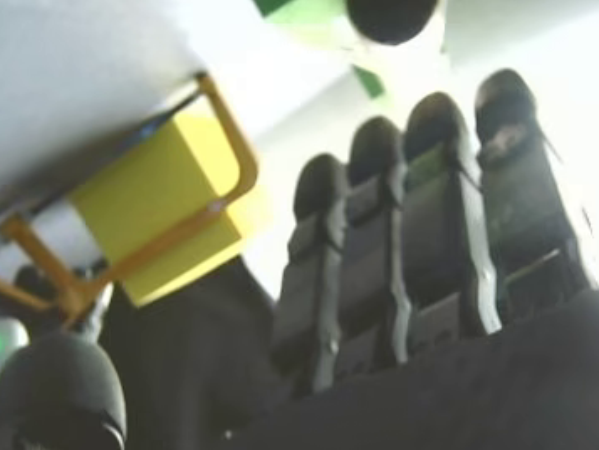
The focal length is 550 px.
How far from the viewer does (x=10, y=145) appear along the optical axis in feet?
1.094

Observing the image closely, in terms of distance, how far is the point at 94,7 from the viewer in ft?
0.826

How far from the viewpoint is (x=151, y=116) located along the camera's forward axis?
419 millimetres

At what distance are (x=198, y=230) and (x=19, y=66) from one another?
19.2cm

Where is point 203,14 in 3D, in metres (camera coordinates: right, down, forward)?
(-0.050, -0.112, 0.317)

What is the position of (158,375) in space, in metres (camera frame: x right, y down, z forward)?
(-0.253, 0.270, 0.986)

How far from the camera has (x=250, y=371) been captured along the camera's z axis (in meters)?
0.970

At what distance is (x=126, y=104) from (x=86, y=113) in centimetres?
3.0

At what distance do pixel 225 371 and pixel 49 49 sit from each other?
0.790 m

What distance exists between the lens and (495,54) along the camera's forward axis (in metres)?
0.597

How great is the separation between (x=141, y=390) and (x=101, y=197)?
2.087ft

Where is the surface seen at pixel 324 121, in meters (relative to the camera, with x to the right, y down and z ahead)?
(0.033, -0.129, 0.720)

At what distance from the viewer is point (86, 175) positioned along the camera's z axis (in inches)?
18.02

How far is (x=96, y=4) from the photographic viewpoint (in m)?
0.251

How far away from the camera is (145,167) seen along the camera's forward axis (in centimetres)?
43.7

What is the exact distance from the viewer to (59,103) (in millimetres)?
317
